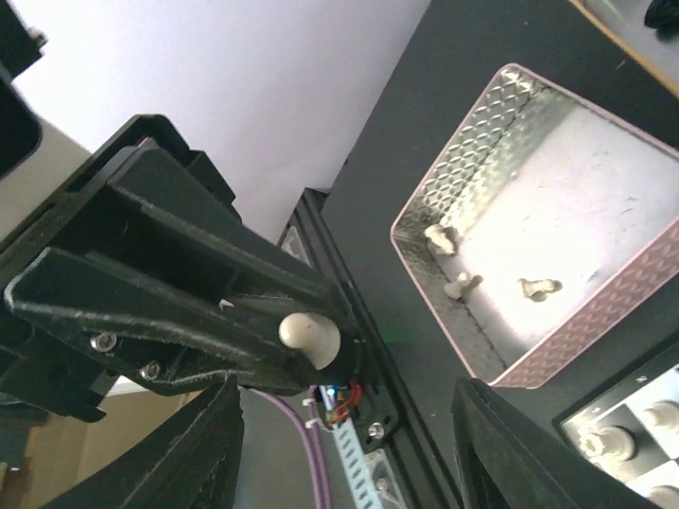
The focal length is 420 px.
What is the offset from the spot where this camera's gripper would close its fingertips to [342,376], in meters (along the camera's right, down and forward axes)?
(0.005, 0.096, 0.349)

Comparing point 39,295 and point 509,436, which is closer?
point 509,436

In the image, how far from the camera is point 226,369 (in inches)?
4.70

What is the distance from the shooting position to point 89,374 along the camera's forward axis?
144mm

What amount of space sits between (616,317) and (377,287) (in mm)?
253

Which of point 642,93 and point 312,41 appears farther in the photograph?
point 312,41

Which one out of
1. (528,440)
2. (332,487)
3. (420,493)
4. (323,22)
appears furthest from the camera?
(323,22)

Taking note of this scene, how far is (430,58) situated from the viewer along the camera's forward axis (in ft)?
1.521

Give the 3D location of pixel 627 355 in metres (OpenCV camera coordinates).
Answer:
(0.172, 0.059, 0.241)

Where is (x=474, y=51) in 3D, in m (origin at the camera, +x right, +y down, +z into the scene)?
(0.137, -0.201, 0.404)

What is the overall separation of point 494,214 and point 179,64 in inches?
16.59

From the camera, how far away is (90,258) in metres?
0.122

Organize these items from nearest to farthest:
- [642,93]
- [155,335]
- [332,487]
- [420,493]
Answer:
[155,335] → [642,93] → [420,493] → [332,487]

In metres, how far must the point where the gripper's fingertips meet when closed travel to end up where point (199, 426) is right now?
0.037

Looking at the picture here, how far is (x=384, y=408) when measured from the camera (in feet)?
1.322

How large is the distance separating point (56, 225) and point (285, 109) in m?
0.510

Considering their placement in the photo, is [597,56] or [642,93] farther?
[597,56]

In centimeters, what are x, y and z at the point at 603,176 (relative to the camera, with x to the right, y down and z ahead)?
(17.8, -5.3, 27.4)

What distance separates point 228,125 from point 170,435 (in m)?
0.569

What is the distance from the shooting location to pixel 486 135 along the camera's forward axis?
13.48 inches

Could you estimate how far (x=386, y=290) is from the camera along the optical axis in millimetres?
452

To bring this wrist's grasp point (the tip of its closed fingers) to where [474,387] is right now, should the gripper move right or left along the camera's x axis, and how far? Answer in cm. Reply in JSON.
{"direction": "right", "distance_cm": 2.5}

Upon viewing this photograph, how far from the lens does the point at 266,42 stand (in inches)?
20.73

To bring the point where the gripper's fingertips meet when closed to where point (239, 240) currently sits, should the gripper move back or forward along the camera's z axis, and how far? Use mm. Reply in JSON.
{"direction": "forward", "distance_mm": 18}

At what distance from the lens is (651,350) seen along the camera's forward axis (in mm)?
226

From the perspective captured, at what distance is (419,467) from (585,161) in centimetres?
28.0

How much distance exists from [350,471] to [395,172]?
334 millimetres
